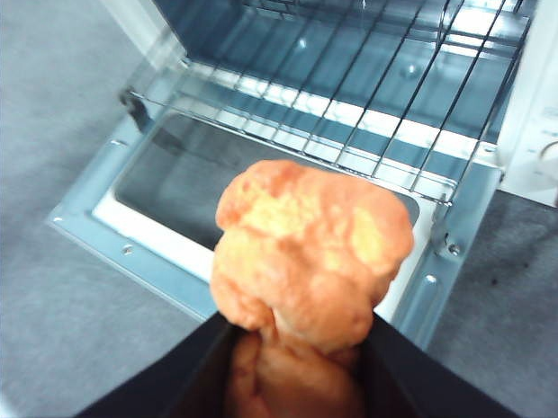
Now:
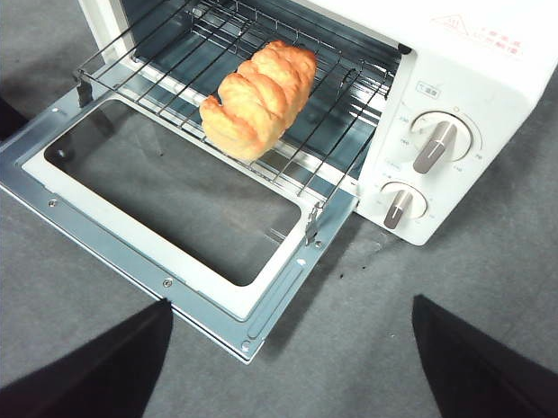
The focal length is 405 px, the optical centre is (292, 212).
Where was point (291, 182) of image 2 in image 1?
[398, 167]
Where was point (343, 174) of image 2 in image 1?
[474, 142]
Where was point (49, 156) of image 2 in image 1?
[120, 194]
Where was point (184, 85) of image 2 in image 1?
[242, 76]
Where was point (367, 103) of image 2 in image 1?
[488, 33]
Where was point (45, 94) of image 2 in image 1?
[110, 125]
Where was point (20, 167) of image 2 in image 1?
[90, 215]
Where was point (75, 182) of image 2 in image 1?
[147, 220]
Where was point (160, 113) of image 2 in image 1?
[222, 117]
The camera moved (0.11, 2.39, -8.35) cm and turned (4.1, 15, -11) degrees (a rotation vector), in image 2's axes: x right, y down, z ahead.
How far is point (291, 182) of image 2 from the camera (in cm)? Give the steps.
In image 1: (398, 167)
Lens distortion: small
Without the rotation = (398, 167) rotated by (-4.1, -15, 11) degrees = (294, 207)
Disparity in y = 207 - 182 = 25 px
Pixels from centre = 207 - 212 = -5 px
Depth = (focal length × move down - pixels from centre × move ahead) / disparity = (405 × 2.39 - (-5) × (-8.35)) / 25 = (967.95 - 41.75) / 25 = 926.2 / 25 = 37.0 cm
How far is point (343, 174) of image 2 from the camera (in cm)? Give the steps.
In image 1: (474, 142)
Lens distortion: small
Without the rotation = (474, 142) rotated by (-4.1, -15, 11) degrees = (364, 199)
Disparity in y = 199 - 174 = 25 px
Pixels from centre = 199 - 212 = -13 px
Depth = (focal length × move down - pixels from centre × move ahead) / disparity = (405 × 2.39 - (-13) × (-8.35)) / 25 = (967.95 - 108.55) / 25 = 859.4 / 25 = 34.4 cm
